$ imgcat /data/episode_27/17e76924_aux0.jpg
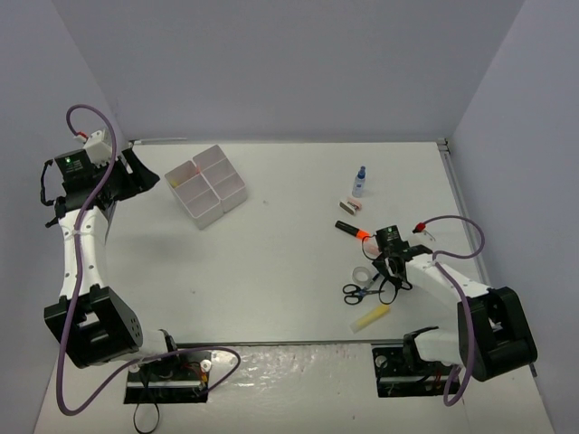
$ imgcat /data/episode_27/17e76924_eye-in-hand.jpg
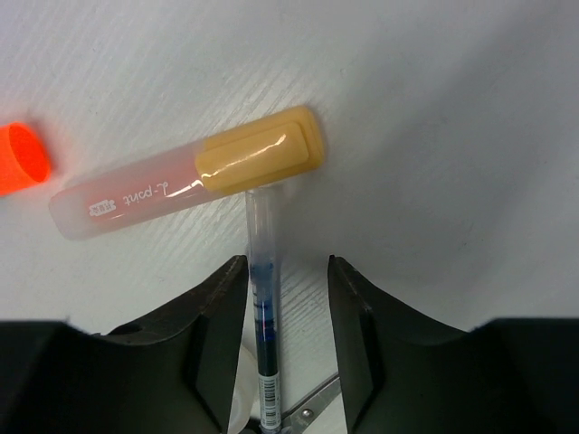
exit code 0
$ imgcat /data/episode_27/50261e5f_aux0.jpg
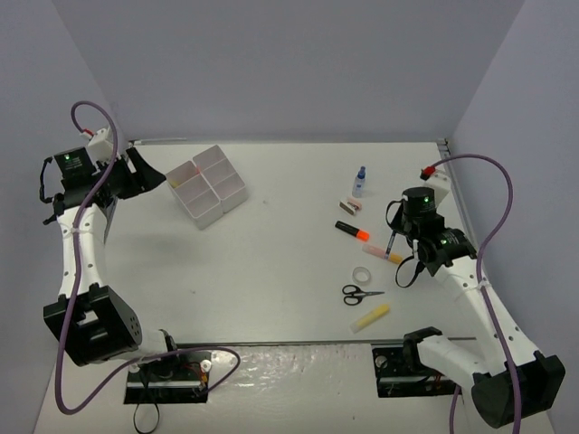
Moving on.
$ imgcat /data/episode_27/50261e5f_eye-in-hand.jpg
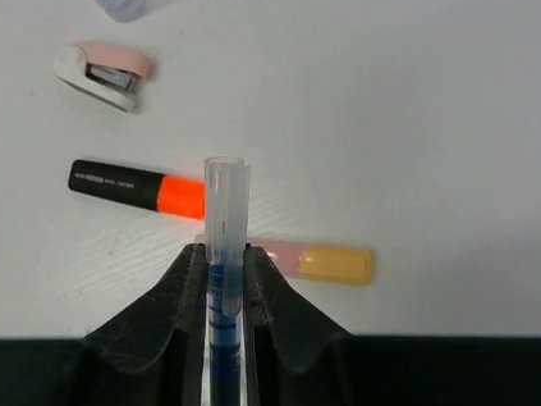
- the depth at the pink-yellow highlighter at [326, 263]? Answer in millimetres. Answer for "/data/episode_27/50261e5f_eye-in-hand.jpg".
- 329 millimetres
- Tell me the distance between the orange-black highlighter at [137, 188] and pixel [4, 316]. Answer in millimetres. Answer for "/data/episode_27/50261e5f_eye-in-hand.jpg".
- 144 millimetres
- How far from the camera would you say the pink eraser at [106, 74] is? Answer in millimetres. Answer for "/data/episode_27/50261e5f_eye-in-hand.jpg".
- 349 millimetres
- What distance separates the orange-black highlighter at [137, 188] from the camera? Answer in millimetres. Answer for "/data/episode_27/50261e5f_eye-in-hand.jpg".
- 345 millimetres
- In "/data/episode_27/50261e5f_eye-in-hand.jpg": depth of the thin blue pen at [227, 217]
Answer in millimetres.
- 134 millimetres
